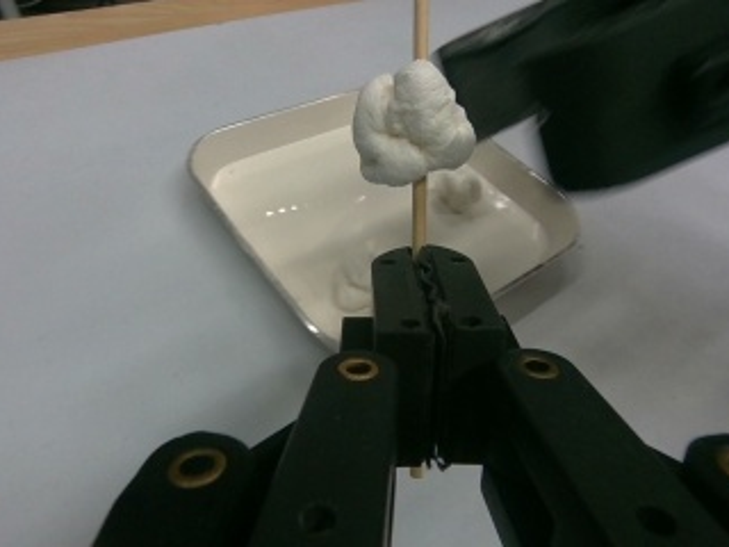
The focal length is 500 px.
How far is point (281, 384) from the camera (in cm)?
18.4
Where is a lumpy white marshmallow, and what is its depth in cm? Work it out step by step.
Pixel: (413, 133)
Opposite edges: (356, 147), (457, 105)
Size in pixels = sqrt((457 - 356)^2 + (147 - 105)^2) = 109 px
True size ≈ 2.7 cm
Distance from the camera = focal length * true size / size in pixels = 500 * 2.7 / 109 = 12.4 cm
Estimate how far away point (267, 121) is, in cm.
26.1
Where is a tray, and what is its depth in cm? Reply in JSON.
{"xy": [315, 222], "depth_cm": 23.8}
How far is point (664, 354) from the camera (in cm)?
21.7
